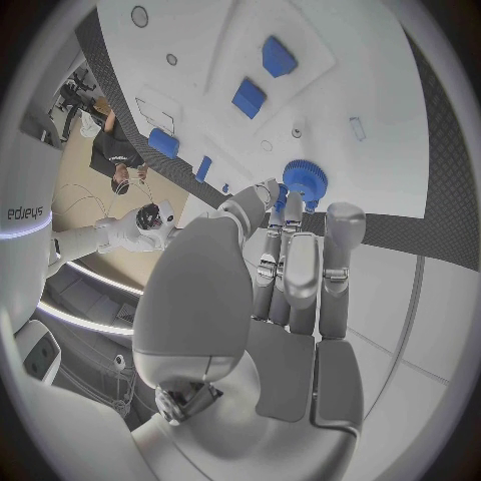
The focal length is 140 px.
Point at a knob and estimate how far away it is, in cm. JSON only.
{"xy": [304, 180], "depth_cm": 14.9}
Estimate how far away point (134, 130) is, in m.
0.257
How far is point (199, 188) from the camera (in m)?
0.513
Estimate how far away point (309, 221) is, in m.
0.277
